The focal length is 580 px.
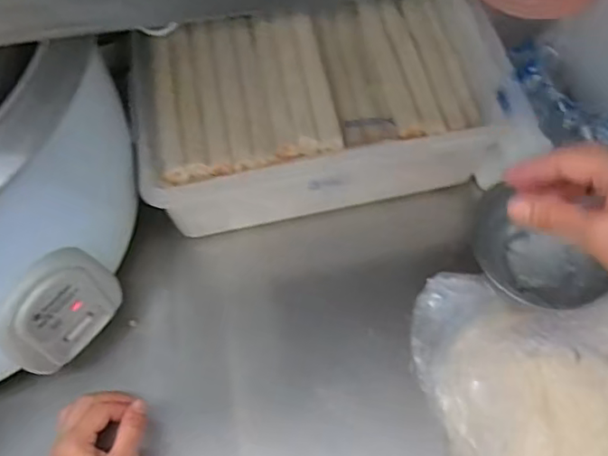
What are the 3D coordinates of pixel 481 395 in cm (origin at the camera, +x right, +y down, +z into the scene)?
(15.2, 14.4, 48.8)

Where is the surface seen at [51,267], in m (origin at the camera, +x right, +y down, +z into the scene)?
(-0.189, 0.030, 0.442)

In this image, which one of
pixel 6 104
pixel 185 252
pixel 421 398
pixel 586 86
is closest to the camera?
pixel 6 104

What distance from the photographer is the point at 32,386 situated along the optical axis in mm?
532

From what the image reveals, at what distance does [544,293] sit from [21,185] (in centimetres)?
46.2

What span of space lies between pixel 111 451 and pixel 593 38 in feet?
2.154

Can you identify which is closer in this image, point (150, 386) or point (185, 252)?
point (150, 386)

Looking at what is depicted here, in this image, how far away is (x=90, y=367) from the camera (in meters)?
0.552

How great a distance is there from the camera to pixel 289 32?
635 millimetres

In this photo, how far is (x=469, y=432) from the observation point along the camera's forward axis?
1.535ft

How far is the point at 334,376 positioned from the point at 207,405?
0.123m

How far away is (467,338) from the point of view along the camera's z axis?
51.2 centimetres

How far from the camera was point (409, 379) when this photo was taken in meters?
0.531

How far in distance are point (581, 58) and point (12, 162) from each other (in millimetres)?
616

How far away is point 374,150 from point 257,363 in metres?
0.237

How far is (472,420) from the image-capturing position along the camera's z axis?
1.550 feet

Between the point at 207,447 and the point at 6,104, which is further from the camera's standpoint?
the point at 207,447

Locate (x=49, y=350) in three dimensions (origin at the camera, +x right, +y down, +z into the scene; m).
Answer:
(-0.213, 0.103, 0.490)

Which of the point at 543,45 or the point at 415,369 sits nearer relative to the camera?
the point at 415,369

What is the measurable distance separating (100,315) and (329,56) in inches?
14.18

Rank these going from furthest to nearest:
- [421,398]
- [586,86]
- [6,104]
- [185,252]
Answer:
1. [586,86]
2. [185,252]
3. [421,398]
4. [6,104]

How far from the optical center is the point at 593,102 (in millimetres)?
687

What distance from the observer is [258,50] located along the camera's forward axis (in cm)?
62.6
